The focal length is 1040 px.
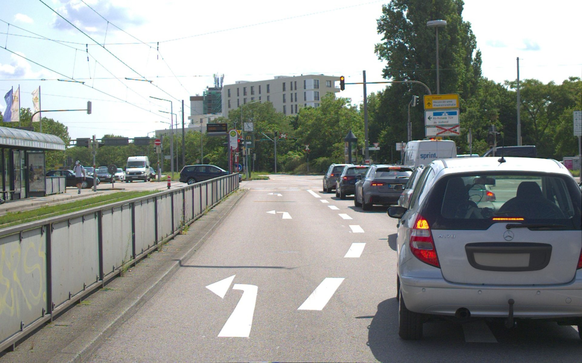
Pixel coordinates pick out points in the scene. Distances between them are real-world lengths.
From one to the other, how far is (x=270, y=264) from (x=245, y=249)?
2.72 metres

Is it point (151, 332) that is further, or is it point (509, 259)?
point (151, 332)

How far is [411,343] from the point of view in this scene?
8.44 meters

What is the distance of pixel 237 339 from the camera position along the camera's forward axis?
9.02 m

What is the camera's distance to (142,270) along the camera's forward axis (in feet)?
45.2

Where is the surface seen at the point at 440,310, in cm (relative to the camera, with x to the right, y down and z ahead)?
(118, 103, 812)

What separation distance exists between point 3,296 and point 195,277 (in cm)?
656

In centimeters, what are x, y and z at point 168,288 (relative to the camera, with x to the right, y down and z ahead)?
(-145, 132, 1248)

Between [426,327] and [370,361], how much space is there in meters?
0.61

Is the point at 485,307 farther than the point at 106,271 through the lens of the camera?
No

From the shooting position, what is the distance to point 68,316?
9.50 metres

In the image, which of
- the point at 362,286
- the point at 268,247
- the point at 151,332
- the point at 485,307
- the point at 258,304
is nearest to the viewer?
the point at 485,307

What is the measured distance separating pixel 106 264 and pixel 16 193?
34.4m

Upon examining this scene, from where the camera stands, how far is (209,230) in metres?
22.2

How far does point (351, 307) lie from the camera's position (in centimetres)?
1108

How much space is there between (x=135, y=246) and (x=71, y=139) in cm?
3659

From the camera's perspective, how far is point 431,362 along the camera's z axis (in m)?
8.14

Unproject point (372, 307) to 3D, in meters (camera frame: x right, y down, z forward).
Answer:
(0.90, 1.40, 11.20)

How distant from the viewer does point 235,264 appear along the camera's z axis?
51.9 feet

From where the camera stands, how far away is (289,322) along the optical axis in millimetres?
10080

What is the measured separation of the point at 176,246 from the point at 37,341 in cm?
887

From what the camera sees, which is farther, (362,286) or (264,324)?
(362,286)

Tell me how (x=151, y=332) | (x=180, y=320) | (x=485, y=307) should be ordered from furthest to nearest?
(x=180, y=320) > (x=151, y=332) > (x=485, y=307)
